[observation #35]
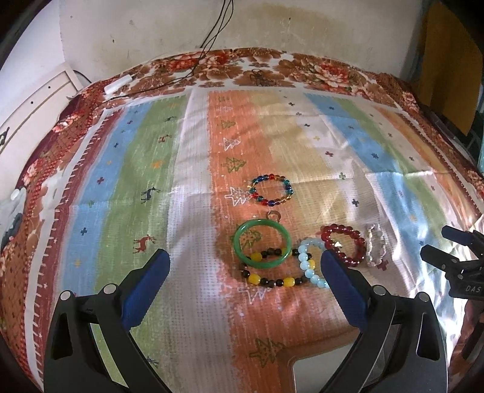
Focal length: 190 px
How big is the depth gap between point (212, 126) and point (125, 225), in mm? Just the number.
158
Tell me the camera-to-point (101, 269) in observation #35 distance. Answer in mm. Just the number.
193
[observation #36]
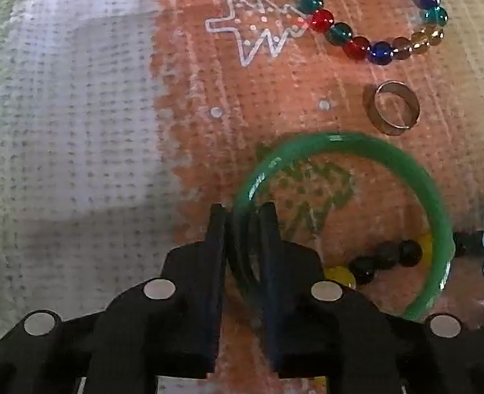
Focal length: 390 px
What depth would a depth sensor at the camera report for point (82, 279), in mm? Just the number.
115
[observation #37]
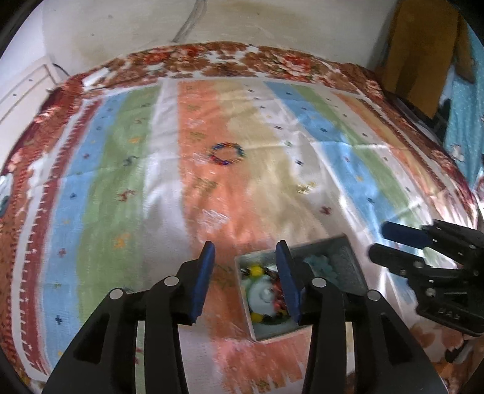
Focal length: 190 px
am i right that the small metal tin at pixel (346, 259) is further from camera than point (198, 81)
No.
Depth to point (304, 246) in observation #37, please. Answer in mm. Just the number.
201
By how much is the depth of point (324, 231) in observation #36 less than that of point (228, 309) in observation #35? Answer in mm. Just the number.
56
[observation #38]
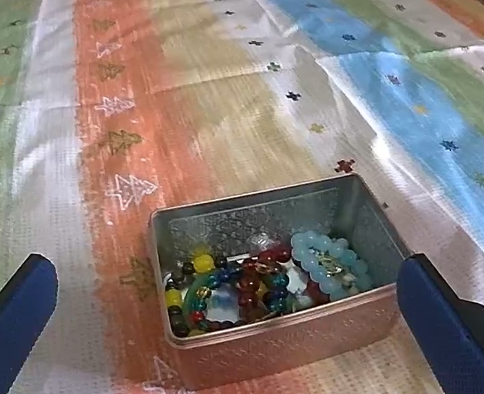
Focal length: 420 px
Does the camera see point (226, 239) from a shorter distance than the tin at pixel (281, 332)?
No.
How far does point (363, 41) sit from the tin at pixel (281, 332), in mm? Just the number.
474
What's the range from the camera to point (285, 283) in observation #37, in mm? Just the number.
89
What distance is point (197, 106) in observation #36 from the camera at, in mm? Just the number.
131
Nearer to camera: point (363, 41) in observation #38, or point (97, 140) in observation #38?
point (97, 140) in observation #38
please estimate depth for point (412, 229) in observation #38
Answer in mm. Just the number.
324
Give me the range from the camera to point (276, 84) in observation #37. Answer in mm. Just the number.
636
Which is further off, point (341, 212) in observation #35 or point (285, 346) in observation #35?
point (341, 212) in observation #35
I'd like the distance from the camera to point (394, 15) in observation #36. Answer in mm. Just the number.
143
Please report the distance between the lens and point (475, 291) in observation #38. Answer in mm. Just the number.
274
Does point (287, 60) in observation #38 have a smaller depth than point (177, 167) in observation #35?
No.
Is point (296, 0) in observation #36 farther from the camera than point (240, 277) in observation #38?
No.
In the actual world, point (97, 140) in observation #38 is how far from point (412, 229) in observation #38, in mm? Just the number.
298
